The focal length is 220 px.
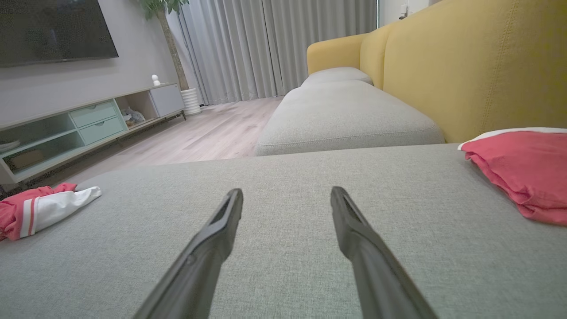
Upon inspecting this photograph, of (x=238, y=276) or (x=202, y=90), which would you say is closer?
(x=238, y=276)

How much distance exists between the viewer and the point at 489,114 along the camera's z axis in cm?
48.9

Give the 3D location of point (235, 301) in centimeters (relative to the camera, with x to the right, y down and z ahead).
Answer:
(-4.2, 10.9, 18.8)

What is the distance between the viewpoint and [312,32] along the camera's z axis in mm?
3144

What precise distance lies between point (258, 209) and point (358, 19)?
11.971 ft

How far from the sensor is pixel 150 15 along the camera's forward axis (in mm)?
2767

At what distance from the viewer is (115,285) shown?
22.2 cm

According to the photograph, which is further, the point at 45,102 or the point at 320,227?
the point at 45,102

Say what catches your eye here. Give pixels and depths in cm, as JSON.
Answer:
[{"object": "low TV cabinet", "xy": [66, 129], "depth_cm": 172.7}]

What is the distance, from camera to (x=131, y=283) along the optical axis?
0.724ft

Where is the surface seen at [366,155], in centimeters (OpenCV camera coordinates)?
(15.1, -3.9, 40.0)

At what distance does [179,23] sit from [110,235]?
13.853 ft

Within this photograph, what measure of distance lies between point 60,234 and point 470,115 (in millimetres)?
864

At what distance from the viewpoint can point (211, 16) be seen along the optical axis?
3.274m

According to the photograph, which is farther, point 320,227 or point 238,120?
point 238,120

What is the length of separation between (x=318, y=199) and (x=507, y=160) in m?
0.231

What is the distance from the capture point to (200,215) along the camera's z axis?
0.295 meters

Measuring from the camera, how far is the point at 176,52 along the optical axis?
9.768 ft
